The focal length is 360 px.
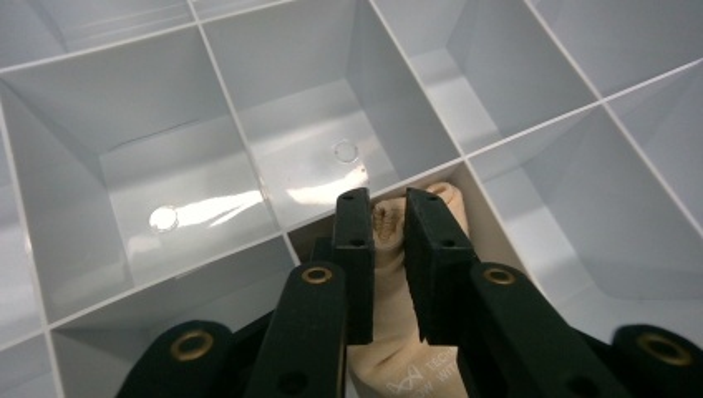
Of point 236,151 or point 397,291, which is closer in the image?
point 397,291

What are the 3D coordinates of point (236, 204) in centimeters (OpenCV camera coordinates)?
(-5.0, 0.2, 15.7)

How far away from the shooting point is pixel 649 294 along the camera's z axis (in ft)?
0.46

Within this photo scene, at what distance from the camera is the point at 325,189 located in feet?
0.54

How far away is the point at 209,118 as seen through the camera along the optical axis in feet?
0.55

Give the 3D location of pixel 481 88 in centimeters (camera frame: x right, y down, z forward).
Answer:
(6.7, -5.7, 18.5)

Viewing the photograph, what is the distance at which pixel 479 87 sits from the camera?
0.19 meters

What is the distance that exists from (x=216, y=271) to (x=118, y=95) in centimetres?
8.1

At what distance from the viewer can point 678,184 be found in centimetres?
16.6

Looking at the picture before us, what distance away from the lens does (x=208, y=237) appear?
0.494 ft

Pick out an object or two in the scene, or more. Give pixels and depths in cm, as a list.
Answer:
- beige cloth pouch (398, 330): 10.3 cm

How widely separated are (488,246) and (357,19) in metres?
0.10

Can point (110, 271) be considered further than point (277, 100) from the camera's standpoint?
No

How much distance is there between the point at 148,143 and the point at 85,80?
0.141 ft

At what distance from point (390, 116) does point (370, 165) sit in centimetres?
2.6

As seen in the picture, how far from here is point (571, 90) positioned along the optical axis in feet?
0.46

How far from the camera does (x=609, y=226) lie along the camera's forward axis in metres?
0.15

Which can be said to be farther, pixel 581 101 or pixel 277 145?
pixel 277 145
